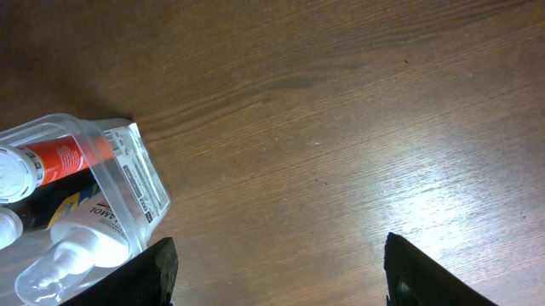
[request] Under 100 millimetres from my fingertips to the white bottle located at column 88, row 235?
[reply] no
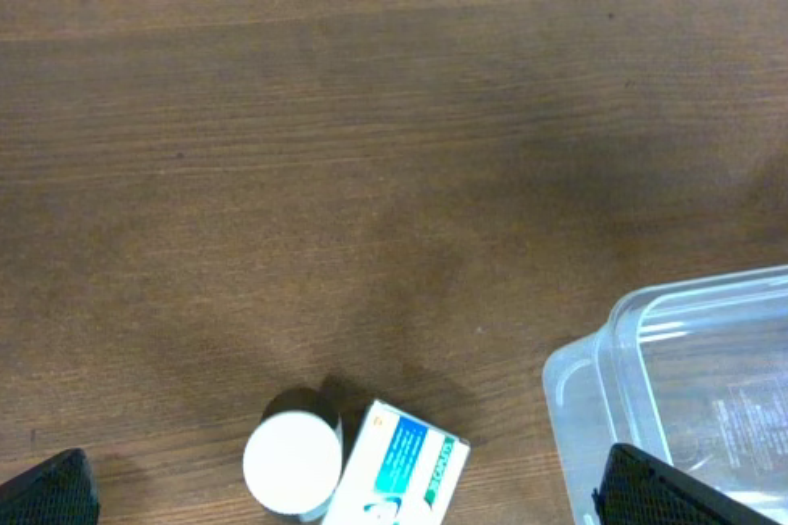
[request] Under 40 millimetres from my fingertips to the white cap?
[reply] no
